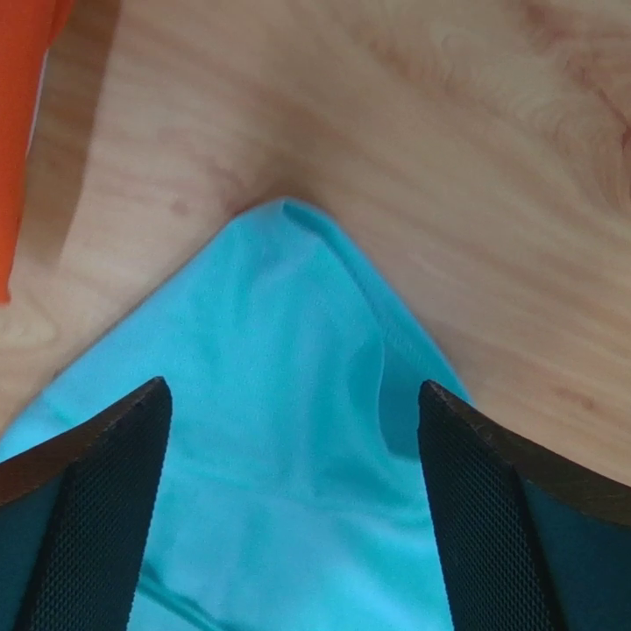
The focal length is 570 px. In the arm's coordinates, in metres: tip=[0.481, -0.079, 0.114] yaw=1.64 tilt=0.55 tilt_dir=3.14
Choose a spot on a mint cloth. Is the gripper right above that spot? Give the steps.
Mint cloth: at (286, 344)
Spot straight below the gripper: (286, 294)
Gap right in the image ≈ 0.000 m
Gap up in the image ≈ -0.023 m
Image right, in the arm's axes = (cos(yaw), sin(yaw)) = (cos(1.64), sin(1.64)) = (-0.069, 0.998)
Image up, in the arm's axes = (-sin(yaw), cos(yaw)) = (-0.998, -0.069)
Move = gap right × image right + gap up × image up = 0.000 × (-0.069, 0.998) + (-0.023) × (-0.998, -0.069) = (0.023, 0.002) m
Goal = tip + move = (0.481, -0.079) + (0.023, 0.002) = (0.504, -0.077) m
Length of the move = √(0.023² + 0.002²) = 0.023 m
Lined up (within 0.02 m)? 0.023 ≥ 0.02, so no
